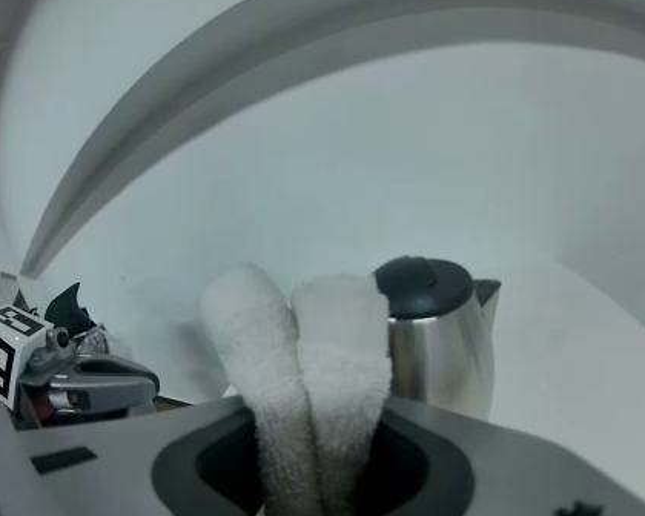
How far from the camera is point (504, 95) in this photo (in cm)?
36.8

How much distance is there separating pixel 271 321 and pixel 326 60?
576 millimetres

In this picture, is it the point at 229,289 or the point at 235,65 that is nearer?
the point at 229,289

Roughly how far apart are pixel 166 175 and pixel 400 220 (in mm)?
705

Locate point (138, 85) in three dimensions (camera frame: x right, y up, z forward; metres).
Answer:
(-0.444, 0.433, 0.405)

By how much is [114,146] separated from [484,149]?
112.4 cm

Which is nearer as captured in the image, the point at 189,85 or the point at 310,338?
the point at 310,338

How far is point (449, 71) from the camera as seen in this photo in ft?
1.247

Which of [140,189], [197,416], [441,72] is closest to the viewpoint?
[197,416]

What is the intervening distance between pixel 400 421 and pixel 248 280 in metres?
0.077

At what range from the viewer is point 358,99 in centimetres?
44.9

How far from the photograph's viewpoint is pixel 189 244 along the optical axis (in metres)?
0.715

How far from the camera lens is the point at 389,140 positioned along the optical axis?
470 millimetres

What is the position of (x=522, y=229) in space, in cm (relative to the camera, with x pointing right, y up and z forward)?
(48.6, 7.5, 46.5)

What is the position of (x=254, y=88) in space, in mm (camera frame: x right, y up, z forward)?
(-162, 414, 484)

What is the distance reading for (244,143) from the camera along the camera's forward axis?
546mm

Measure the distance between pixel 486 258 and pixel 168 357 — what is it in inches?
57.53

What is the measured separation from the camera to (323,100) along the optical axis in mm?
467

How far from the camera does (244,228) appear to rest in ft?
2.095

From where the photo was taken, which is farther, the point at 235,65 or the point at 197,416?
the point at 235,65

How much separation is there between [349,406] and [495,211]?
1.923 ft

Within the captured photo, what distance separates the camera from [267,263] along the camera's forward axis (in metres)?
0.667

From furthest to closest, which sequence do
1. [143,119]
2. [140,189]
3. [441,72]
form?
[140,189]
[143,119]
[441,72]
